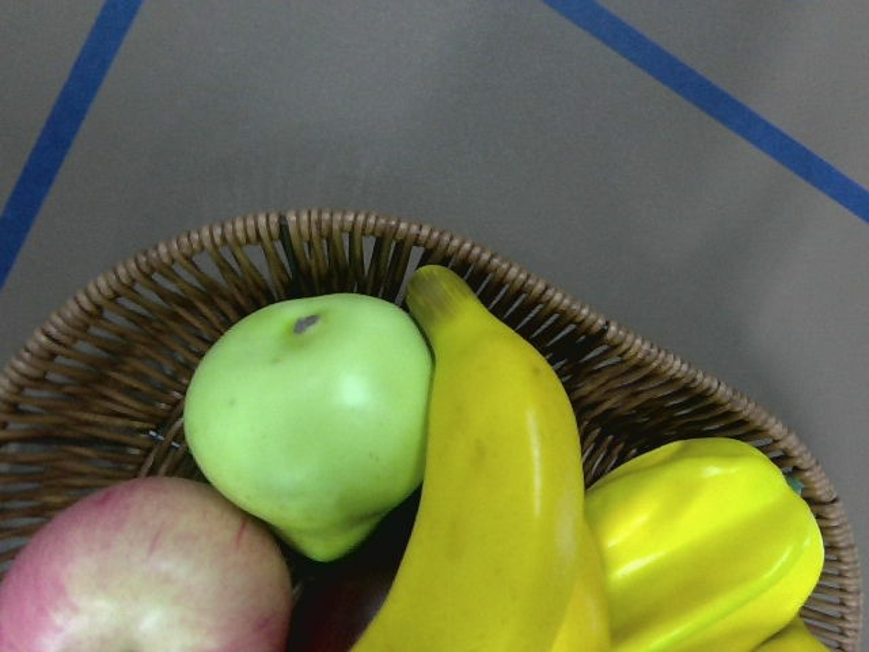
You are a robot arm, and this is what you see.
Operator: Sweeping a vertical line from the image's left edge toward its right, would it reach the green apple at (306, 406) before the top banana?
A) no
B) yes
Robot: B) yes
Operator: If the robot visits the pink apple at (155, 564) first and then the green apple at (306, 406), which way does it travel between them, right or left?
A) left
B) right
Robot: B) right
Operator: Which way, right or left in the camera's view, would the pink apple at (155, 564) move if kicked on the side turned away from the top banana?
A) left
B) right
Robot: B) right
